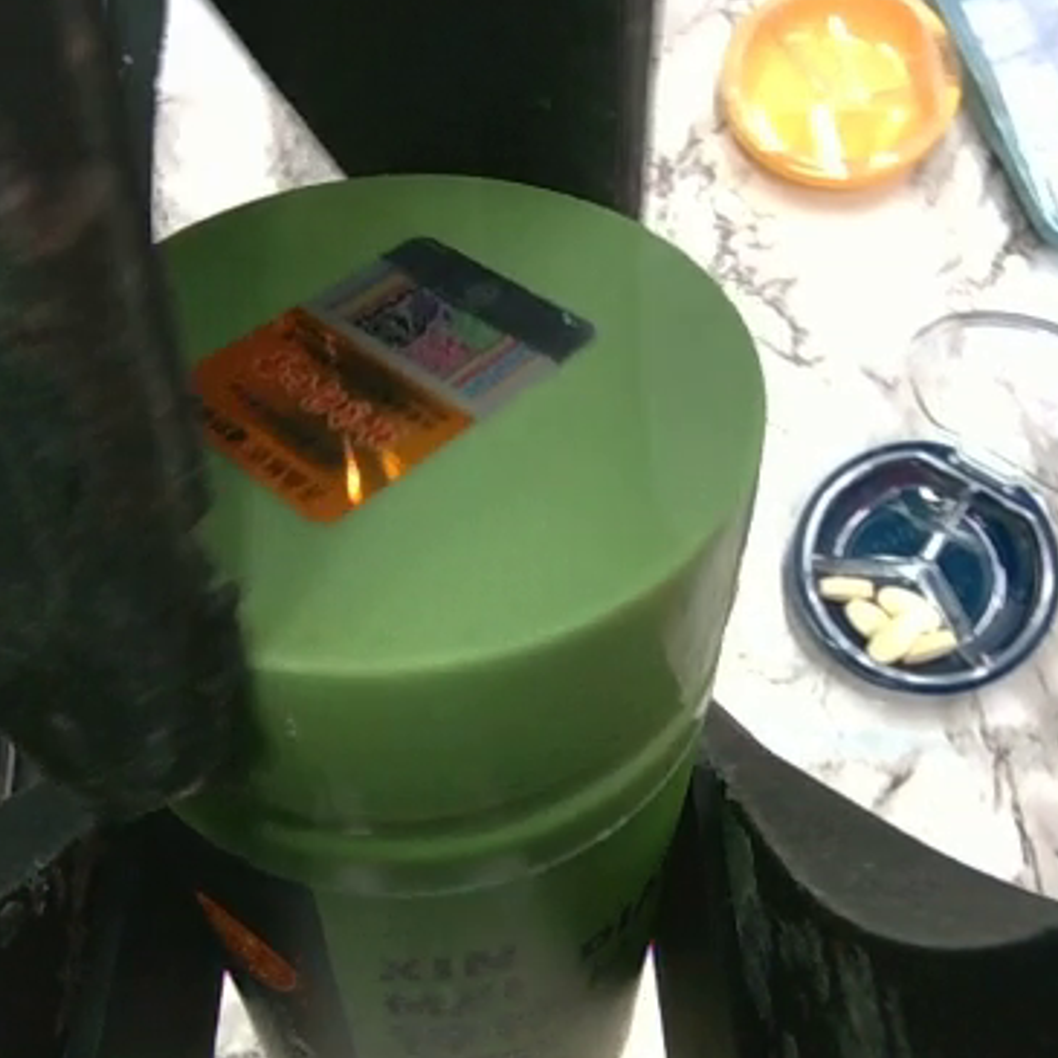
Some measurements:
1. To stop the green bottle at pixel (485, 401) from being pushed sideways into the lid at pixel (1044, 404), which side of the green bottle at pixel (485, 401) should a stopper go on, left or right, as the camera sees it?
Right
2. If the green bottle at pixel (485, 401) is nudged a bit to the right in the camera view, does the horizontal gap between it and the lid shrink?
Yes
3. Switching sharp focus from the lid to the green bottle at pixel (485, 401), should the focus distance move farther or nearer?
Nearer
